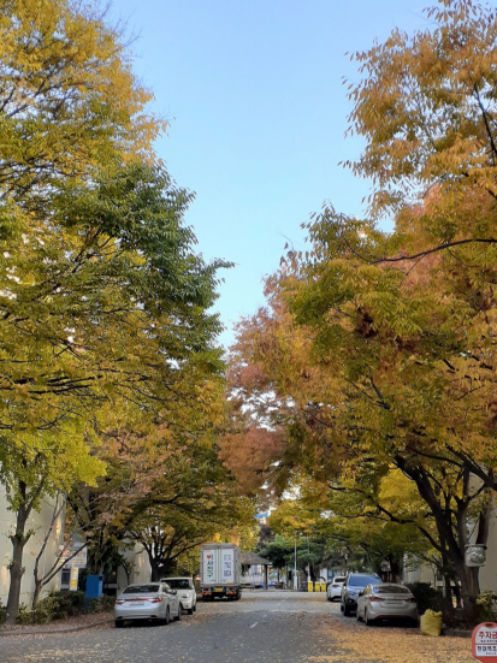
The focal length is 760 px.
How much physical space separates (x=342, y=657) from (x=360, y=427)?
462 cm

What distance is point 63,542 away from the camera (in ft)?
101

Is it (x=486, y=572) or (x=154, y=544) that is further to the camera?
(x=154, y=544)

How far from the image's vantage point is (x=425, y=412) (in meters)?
10.6

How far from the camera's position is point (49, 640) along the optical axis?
19.8 meters

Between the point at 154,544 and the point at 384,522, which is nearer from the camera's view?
the point at 384,522

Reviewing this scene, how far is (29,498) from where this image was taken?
24014mm

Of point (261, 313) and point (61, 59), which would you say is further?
point (261, 313)

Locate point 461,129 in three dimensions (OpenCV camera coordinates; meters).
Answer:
(2.19, -2.07, 7.94)

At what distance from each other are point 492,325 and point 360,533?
2939 cm

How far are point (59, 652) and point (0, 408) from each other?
845cm

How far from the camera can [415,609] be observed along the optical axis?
935 inches

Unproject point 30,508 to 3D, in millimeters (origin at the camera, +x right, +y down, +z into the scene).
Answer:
(-6875, 5593, 23968)

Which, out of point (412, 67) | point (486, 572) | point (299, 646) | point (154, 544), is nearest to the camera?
point (412, 67)

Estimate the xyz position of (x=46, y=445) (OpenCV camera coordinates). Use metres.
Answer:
(-3.63, 2.06, 13.70)

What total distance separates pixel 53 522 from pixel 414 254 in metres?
20.8

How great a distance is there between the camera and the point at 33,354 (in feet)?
33.5

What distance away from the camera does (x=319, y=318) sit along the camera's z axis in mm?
9321

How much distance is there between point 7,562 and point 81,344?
62.3 feet

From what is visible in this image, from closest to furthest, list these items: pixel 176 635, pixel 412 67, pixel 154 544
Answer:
pixel 412 67
pixel 176 635
pixel 154 544

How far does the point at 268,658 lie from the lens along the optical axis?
1478 cm

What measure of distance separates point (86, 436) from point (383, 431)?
281 inches

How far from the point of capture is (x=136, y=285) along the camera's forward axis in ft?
32.0
